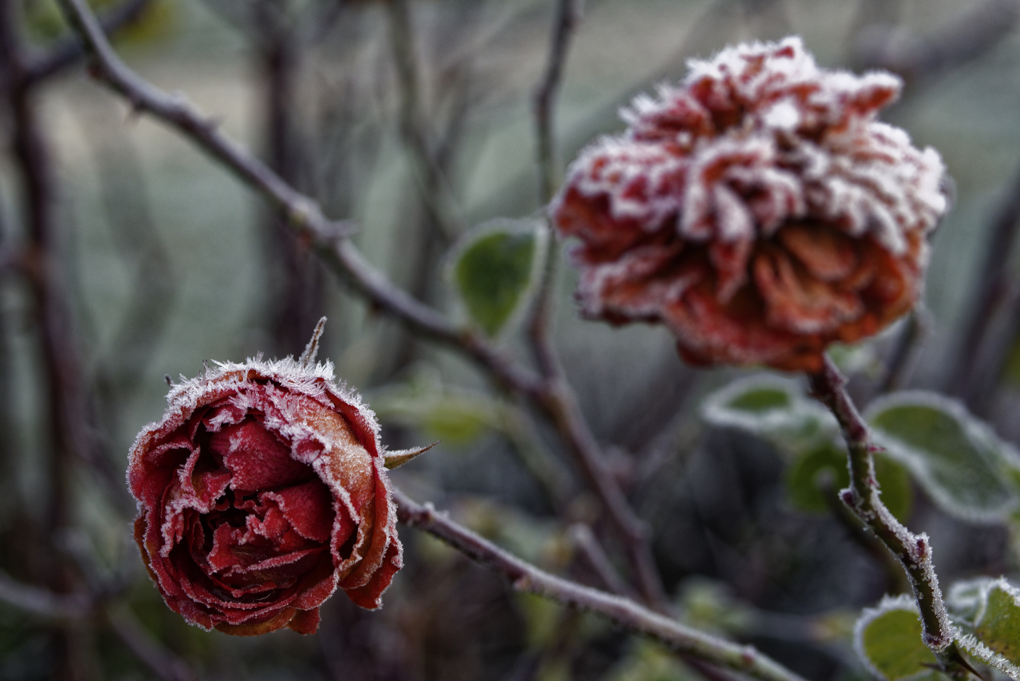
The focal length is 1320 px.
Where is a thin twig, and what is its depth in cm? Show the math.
Pixel: (884, 519)
Edge pixels: (826, 356), (955, 669)
Apparent size = sqrt((955 - 826)**2 + (669 - 356)**2) = 339 px
True size ~ 6.2 cm
Distance from the camera = focal length * true size / apparent size = 1320 * 6.2 / 339 = 24.1 cm
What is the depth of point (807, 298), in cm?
23.1
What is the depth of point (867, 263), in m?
0.234
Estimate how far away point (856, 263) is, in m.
0.235
